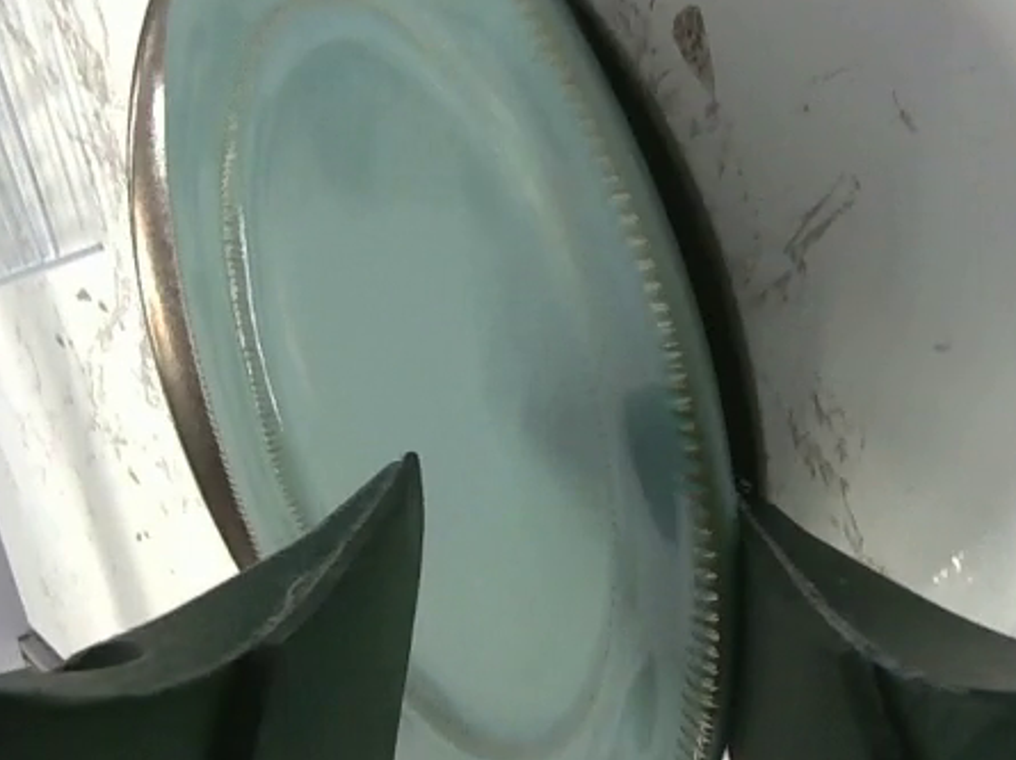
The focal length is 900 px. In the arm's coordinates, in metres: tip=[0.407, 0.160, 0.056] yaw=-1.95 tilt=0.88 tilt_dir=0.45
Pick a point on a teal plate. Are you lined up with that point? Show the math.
Teal plate: at (405, 243)
Going straight down, the gripper lands at: (613, 457)
Offset right in the picture: about -0.073 m
Offset up in the picture: about 0.028 m
Picture right, in the arm's axes = (cos(yaw), sin(yaw)) = (cos(-1.95), sin(-1.95)) = (-0.370, -0.929)
Picture up, in the arm's axes = (-sin(yaw), cos(yaw)) = (0.929, -0.370)
Move = offset right * picture right + offset up * picture up = -0.073 * (-0.370, -0.929) + 0.028 * (0.929, -0.370) = (0.053, 0.057) m
Goal = tip + move = (0.407, 0.160) + (0.053, 0.057) = (0.460, 0.217) m
Distance to move = sqrt(0.053^2 + 0.057^2) = 0.078 m
Lined up (within 0.02 m)? 0.078 >= 0.02, so no
